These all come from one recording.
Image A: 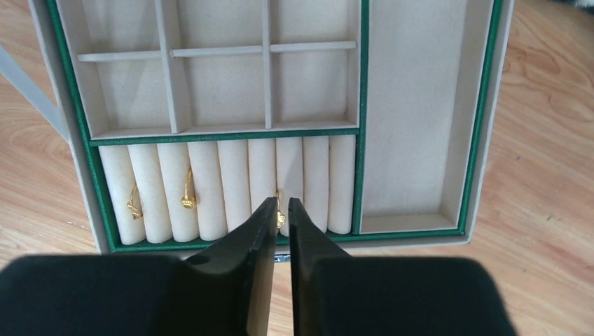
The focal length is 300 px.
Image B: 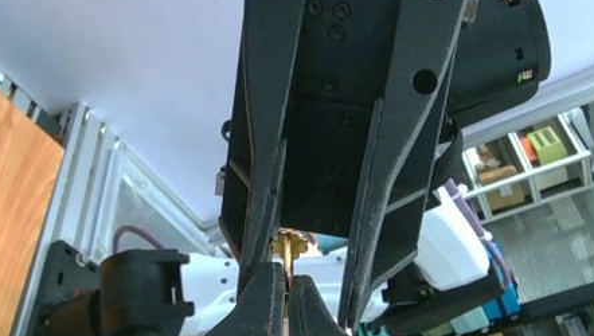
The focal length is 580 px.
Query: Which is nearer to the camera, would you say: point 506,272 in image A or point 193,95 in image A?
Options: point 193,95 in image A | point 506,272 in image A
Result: point 193,95 in image A
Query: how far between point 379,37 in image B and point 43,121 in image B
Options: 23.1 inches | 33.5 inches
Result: 23.1 inches
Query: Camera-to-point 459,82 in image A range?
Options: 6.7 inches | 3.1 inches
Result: 6.7 inches
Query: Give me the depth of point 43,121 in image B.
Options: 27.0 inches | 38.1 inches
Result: 27.0 inches
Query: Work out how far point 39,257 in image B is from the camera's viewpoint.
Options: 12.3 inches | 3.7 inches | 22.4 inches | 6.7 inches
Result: 22.4 inches
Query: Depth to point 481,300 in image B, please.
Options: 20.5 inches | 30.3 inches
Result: 20.5 inches
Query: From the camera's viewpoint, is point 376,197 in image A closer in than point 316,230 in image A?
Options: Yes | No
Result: No
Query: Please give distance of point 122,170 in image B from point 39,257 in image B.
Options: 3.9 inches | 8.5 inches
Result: 8.5 inches
